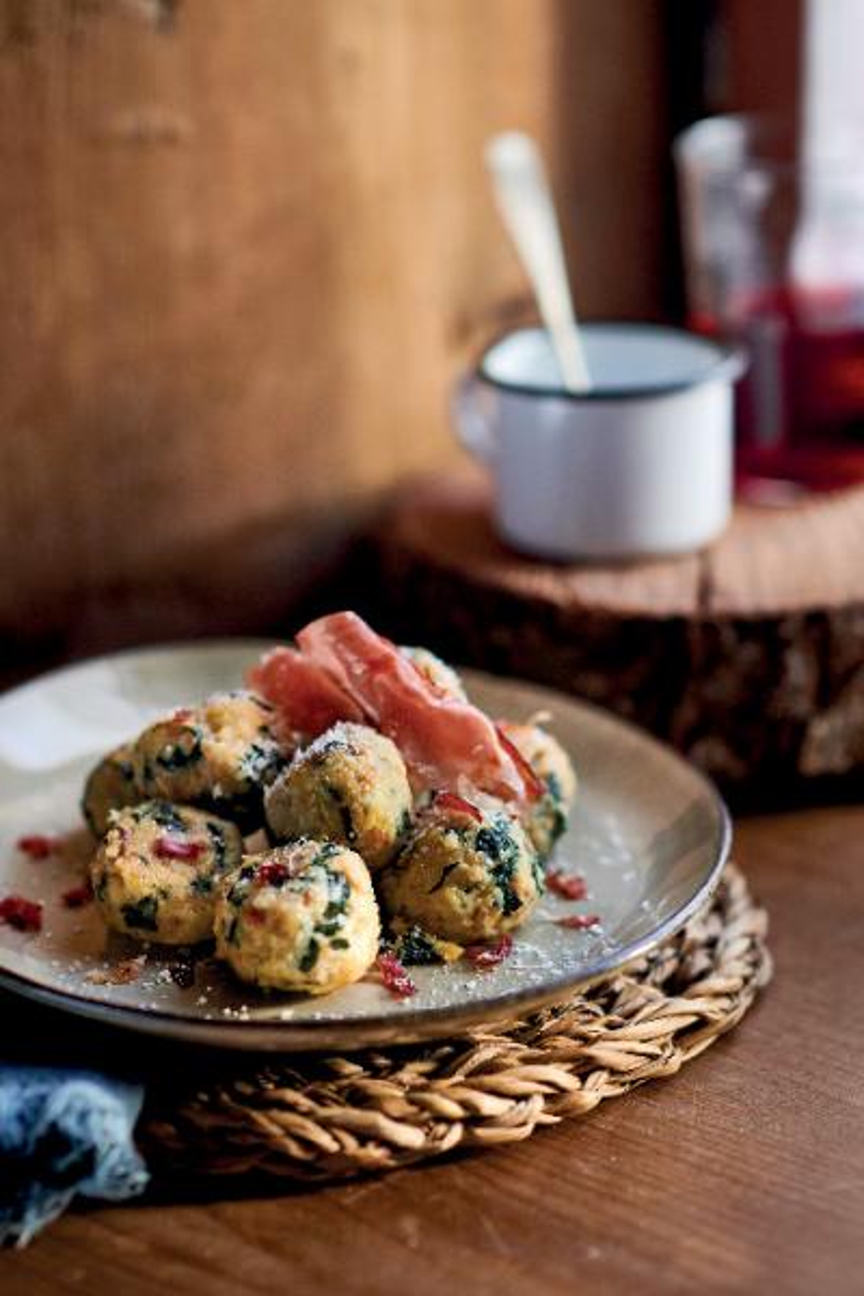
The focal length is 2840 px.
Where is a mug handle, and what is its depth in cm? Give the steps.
Location: (474, 417)
Endpoints: (463, 374), (484, 463)
Apparent size = sqrt((484 - 463)**2 + (463 - 374)**2) = 91 px
True size ~ 3.6 cm
Distance = focal length * true size / apparent size = 2840 * 3.6 / 91 = 112.4 cm
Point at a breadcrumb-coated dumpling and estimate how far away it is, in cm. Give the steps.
Location: (299, 919)
Endpoints: (217, 929), (376, 908)
Apparent size = sqrt((376 - 217)**2 + (929 - 908)**2) = 160 px
True size ~ 4.7 cm
Distance = focal length * true size / apparent size = 2840 * 4.7 / 160 = 83.4 cm
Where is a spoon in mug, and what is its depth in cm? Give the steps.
Location: (538, 245)
Endpoints: (504, 132), (582, 389)
Apparent size = sqrt((582 - 504)**2 + (389 - 132)**2) = 269 px
True size ~ 10.7 cm
Distance = focal length * true size / apparent size = 2840 * 10.7 / 269 = 113.0 cm
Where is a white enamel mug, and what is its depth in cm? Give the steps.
Location: (605, 441)
Endpoints: (459, 433), (731, 448)
Apparent size = sqrt((731 - 459)**2 + (448 - 433)**2) = 272 px
True size ~ 10.2 cm
Distance = focal length * true size / apparent size = 2840 * 10.2 / 272 = 106.5 cm
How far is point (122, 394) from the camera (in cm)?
111.9
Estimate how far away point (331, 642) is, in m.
0.90
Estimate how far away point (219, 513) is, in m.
1.17
